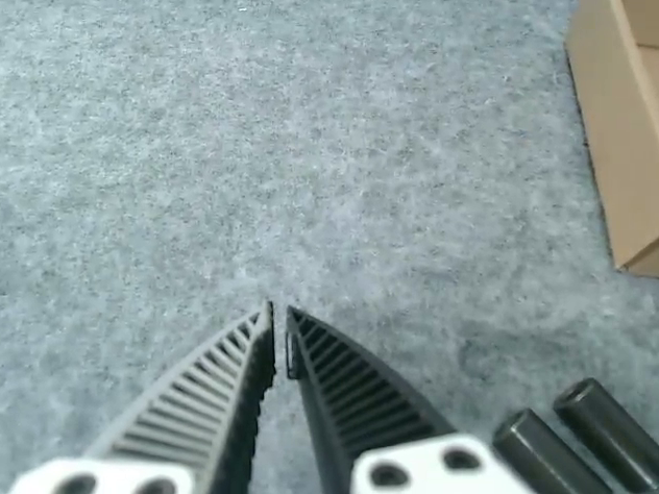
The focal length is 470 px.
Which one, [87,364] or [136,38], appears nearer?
[87,364]

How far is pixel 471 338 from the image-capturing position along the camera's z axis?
180 millimetres

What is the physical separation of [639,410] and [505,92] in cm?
15.9

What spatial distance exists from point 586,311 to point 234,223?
0.487 feet

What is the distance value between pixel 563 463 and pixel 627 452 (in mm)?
22

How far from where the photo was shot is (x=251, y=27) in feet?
0.891

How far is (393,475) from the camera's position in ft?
0.232

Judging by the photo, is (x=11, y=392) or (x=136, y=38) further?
(x=136, y=38)

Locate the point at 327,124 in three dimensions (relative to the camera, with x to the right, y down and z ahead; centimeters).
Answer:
(-0.1, -6.1, 23.5)

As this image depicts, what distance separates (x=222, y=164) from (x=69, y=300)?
0.088 meters

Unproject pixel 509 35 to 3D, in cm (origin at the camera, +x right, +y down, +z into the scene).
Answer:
(10.0, -11.8, 26.4)

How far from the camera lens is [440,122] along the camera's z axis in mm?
235

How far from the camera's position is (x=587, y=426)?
0.519ft

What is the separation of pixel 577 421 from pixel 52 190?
0.773 feet

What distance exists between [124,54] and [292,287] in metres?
0.174

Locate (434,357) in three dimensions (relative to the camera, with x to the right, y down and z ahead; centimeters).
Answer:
(3.9, 4.1, 17.6)

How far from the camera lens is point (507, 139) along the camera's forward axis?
0.753 ft

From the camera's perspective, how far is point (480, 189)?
21.5cm

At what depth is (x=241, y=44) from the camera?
0.869 feet

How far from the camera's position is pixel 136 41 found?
0.268 m

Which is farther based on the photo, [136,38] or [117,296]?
[136,38]
